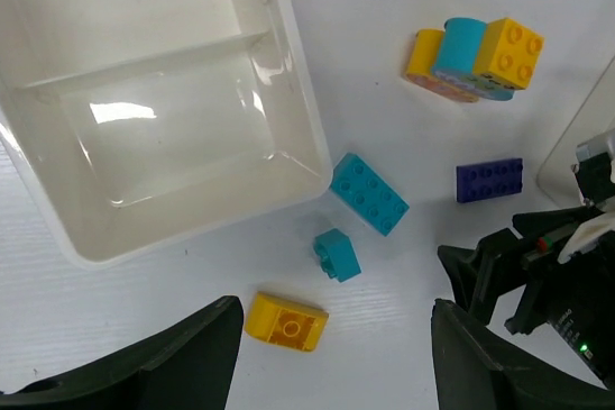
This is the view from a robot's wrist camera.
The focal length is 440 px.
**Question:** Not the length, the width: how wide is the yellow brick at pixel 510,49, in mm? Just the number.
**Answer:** 35

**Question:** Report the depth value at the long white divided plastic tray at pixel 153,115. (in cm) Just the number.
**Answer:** 28.8

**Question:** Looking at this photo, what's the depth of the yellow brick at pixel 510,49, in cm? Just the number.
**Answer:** 26.2

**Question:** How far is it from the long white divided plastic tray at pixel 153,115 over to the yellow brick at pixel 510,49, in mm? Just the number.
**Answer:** 229

